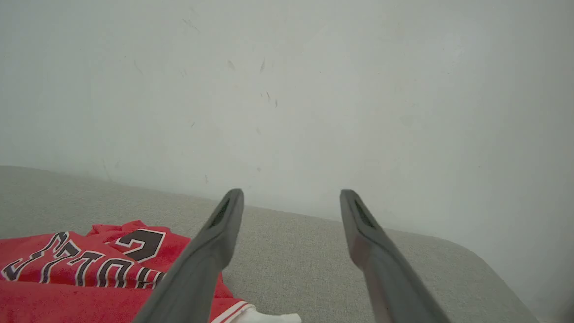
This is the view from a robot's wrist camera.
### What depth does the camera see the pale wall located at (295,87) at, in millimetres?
Roughly 483 mm from the viewpoint.

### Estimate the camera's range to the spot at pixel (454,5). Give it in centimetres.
Looks like 39.3 cm.

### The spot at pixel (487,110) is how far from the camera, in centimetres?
Somewhere near 44.9 cm.

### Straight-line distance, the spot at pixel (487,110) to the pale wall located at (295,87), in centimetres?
That's roughly 37.5 cm.

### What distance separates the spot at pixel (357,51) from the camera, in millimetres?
About 442 mm from the camera.

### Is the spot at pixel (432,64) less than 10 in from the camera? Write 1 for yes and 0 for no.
0

